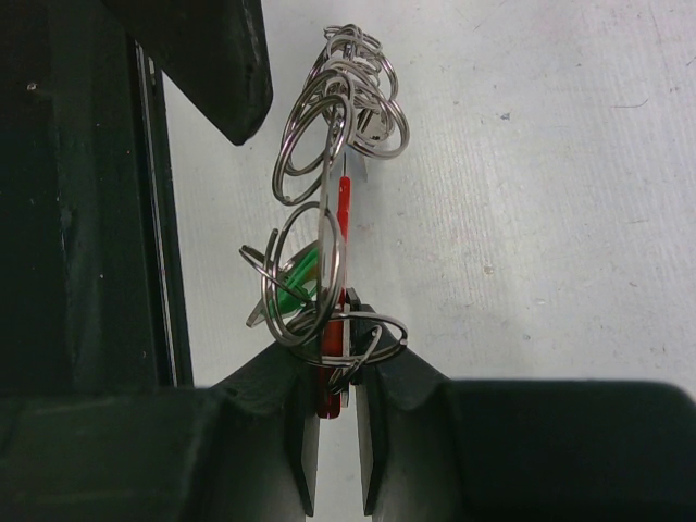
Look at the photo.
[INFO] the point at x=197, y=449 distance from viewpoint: 0.033 m
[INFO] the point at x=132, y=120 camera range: 0.305 m
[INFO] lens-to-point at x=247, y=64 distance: 0.084 m
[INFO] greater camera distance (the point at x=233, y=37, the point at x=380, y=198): the point at x=380, y=198
